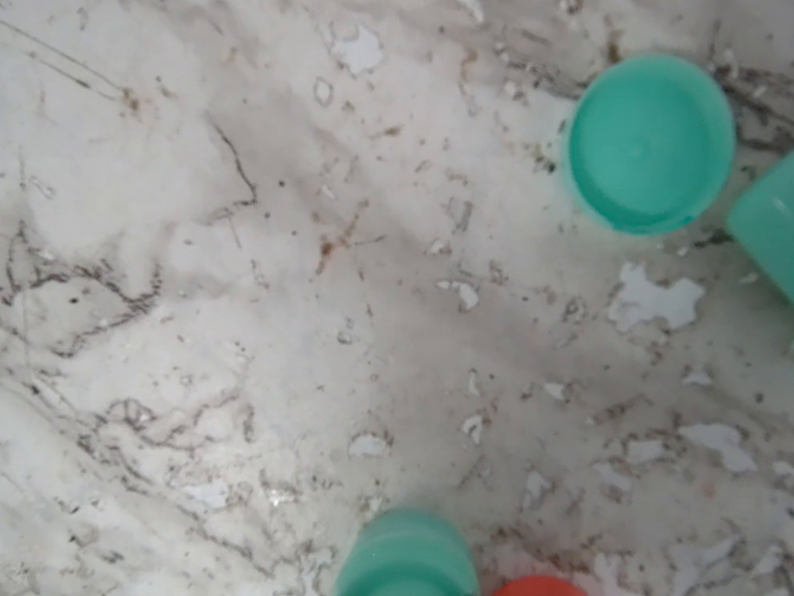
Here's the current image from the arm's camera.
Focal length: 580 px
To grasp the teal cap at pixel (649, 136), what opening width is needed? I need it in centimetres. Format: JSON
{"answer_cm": 2.7}

